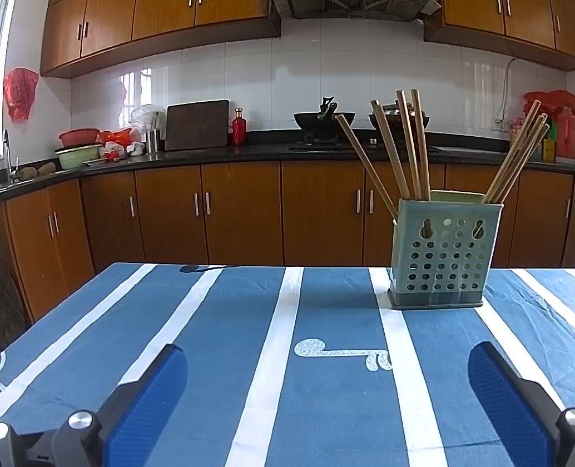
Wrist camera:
What is the distance between the camera and pixel (474, 184) in feet?
Answer: 4.5 ft.
Find a pale green perforated utensil holder and give the pixel.
Answer: (445, 255)
From this vantage point, how far off is the kitchen counter @ (247, 152) in feet?
Answer: 5.1 ft.
Please estimate how far pixel (566, 199) lies from pixel (196, 133). Report lengths in feet.
Answer: 6.9 ft.
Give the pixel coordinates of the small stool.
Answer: No small stool in view.
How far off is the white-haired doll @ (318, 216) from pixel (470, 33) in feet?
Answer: No white-haired doll visible.
